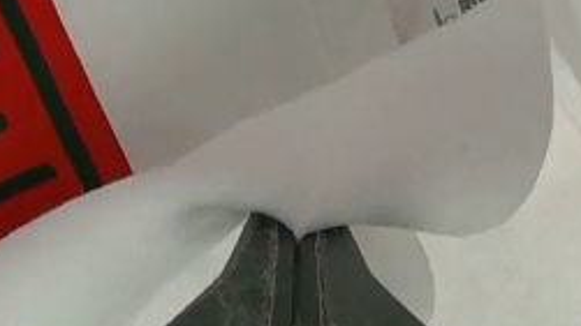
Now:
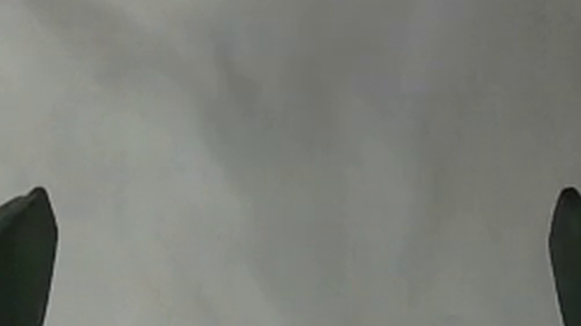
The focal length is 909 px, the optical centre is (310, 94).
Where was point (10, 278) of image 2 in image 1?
on the gripper
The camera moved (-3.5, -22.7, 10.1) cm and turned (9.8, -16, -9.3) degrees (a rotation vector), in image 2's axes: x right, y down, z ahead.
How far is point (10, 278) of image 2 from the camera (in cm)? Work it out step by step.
Match in image 1: it moves with the camera, so can't triangulate
Depth ≈ 13.0 cm
